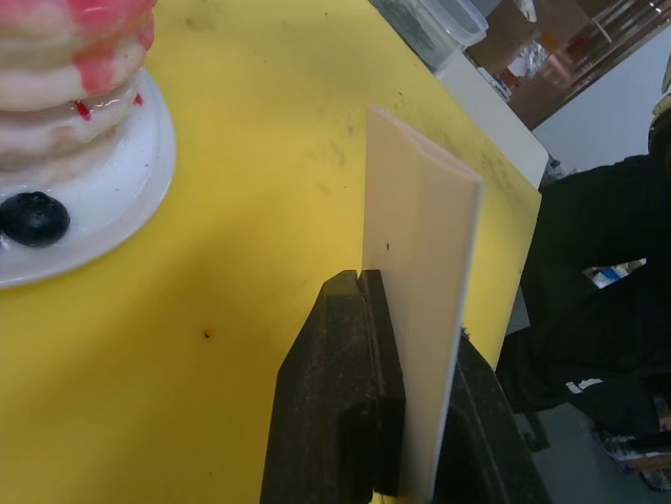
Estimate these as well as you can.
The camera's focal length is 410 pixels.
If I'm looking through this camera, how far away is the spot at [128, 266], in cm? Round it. About 12 centimetres.
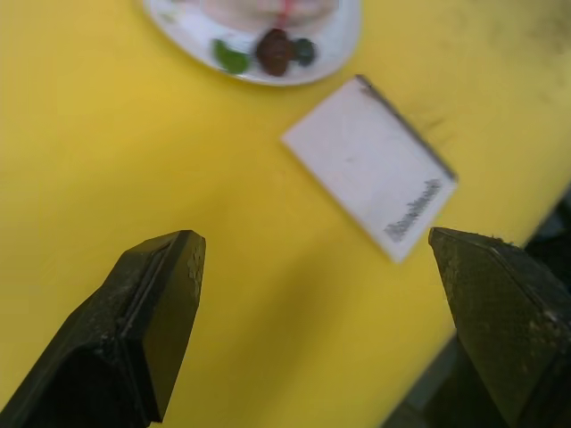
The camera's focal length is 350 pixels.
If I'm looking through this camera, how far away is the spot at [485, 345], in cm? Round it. About 7 centimetres.
